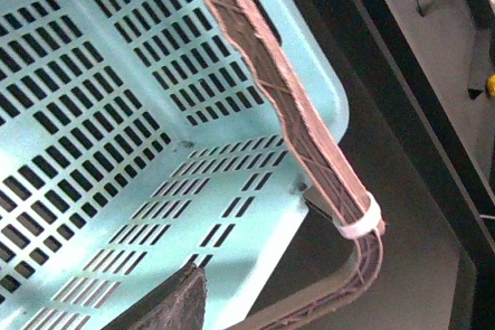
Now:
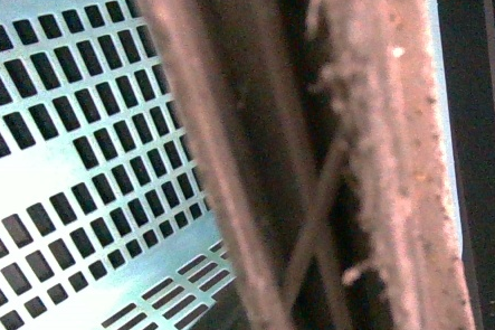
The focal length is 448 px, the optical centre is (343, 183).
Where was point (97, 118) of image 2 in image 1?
[44, 95]
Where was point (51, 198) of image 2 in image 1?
[33, 160]
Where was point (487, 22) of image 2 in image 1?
out of view
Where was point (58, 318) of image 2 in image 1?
[74, 249]
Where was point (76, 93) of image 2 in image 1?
[22, 79]
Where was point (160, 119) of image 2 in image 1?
[93, 87]
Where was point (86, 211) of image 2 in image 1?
[63, 167]
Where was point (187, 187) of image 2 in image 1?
[134, 136]
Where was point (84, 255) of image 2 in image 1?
[75, 200]
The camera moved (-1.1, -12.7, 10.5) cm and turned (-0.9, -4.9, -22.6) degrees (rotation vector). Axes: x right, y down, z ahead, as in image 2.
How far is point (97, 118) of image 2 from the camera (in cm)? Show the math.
Match in image 1: (44, 95)
Lens distortion: small
With the camera's turn undone = (44, 95) rotated by (0.9, 4.9, 22.6) degrees = (149, -4)
Parallax in y = -4 - 118 = -122 px
Pixels from centre = -4 - 183 = -187 px
Depth = (focal length * move down - pixels from centre * move ahead) / parallax = (448 * (-12.7) - (-187) * 10.5) / (-122) = (-5689.6 - (-1963.5)) / (-122) = -3726.1 / (-122) = 30.5 cm
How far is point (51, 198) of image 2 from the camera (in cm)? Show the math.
Match in image 1: (33, 160)
Lens distortion: small
With the camera's turn undone = (33, 160) rotated by (0.9, 4.9, 22.6) degrees = (117, 50)
Parallax in y = 50 - 198 = -148 px
Pixels from centre = 50 - 183 = -133 px
Depth = (focal length * move down - pixels from centre * move ahead) / parallax = (448 * (-12.7) - (-133) * 10.5) / (-148) = (-5689.6 - (-1396.5)) / (-148) = -4293.1 / (-148) = 29.0 cm
